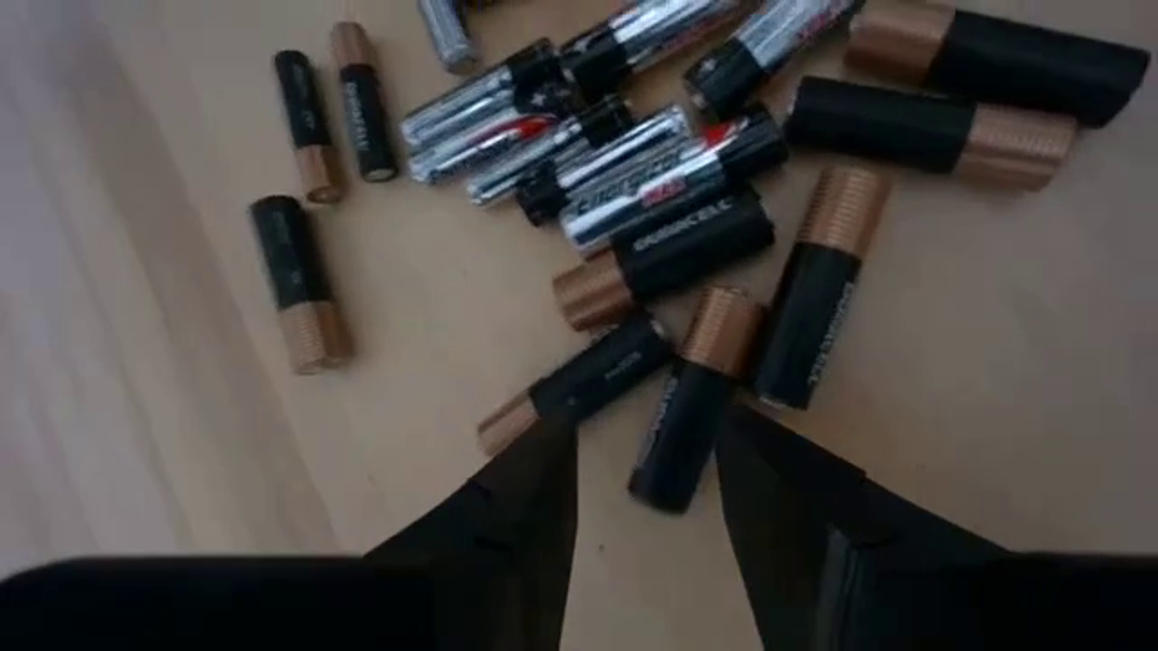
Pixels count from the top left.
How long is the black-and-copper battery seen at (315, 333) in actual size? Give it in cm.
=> 4.9
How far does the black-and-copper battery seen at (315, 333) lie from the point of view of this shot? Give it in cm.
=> 15.2
